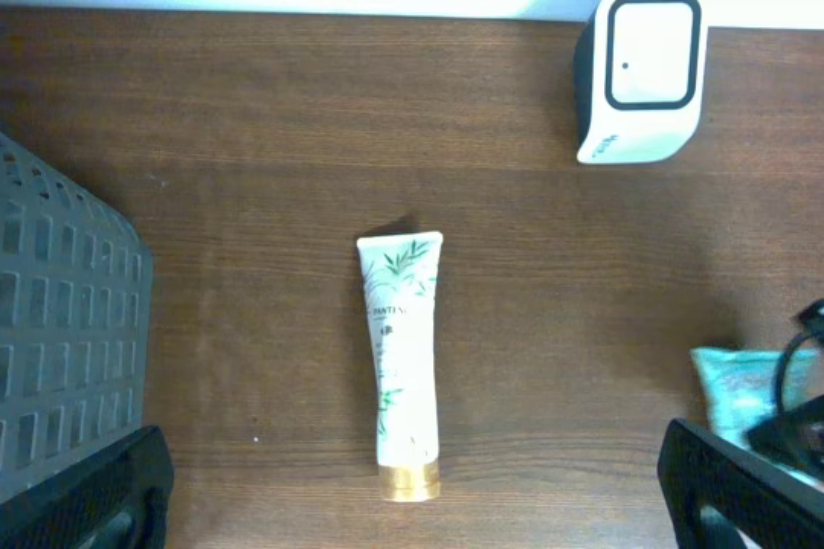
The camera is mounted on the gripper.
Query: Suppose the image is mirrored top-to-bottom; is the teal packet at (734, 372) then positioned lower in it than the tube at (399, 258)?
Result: no
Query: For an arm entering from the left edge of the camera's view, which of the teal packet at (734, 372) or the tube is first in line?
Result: the tube
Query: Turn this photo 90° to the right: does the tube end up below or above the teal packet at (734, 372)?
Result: above
